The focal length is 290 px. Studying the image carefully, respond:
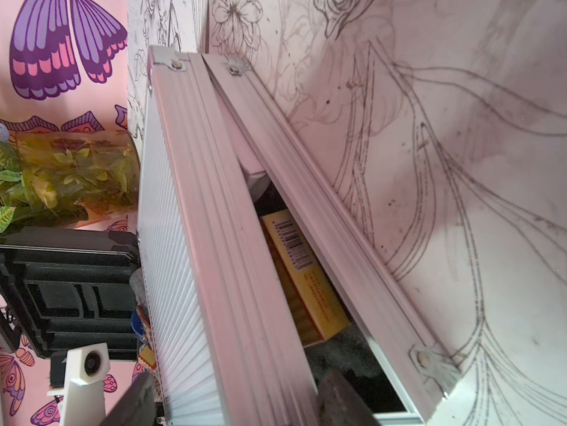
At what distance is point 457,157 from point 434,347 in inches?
2.90

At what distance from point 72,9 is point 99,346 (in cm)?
40.5

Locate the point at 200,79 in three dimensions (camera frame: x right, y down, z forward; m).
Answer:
(-0.045, -0.066, 0.150)

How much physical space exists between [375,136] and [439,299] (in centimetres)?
7.1

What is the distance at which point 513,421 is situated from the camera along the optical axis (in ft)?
0.404

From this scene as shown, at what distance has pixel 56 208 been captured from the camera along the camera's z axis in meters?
0.394

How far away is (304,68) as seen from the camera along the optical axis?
0.163m

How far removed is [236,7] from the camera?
0.642 ft

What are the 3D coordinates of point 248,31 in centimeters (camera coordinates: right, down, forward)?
(-2.4, -10.9, 19.0)

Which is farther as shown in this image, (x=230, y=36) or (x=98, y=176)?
(x=98, y=176)

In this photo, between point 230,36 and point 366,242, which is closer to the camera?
point 366,242

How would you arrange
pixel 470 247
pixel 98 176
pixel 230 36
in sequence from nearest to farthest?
pixel 470 247
pixel 230 36
pixel 98 176

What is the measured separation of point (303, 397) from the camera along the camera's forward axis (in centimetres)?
8.7

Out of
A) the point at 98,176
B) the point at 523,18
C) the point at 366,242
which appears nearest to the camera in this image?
the point at 523,18

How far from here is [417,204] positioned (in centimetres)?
13.3

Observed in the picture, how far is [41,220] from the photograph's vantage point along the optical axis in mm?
387

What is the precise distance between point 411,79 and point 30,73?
1.664 feet

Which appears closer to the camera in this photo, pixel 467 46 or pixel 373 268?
pixel 467 46

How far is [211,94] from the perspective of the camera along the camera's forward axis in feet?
0.484

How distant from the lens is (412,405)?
11.1 cm

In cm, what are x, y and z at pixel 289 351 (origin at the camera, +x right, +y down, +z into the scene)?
(0.1, 4.2, 9.3)

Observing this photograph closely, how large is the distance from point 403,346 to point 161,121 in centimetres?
13.3

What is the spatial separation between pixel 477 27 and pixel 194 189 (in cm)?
10.8
